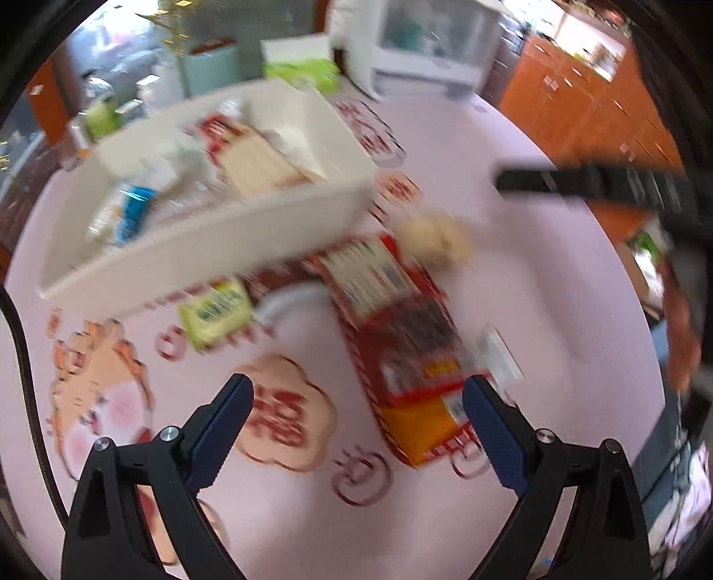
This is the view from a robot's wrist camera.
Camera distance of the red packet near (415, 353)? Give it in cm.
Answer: 19.6 cm
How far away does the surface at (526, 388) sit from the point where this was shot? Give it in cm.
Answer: 21.5 cm
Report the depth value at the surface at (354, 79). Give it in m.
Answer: 0.399 m
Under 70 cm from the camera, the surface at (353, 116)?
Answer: Yes
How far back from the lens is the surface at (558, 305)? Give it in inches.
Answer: 10.2 in
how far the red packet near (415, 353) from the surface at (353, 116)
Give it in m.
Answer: 0.378 m
